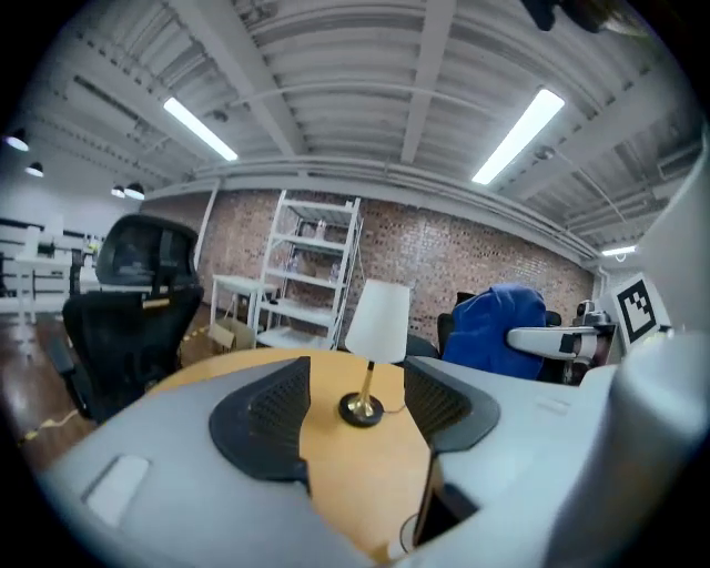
> i need the depth for the surface at [439, 214]
2.33 m
> Which is further into the scene, the surface at [208, 229] or the surface at [508, 221]?
the surface at [208, 229]
> which is deeper the surface at [327, 256] or the surface at [247, 293]
the surface at [327, 256]
> How far is the surface at [296, 335] from where the picture was taken?
2.20 m
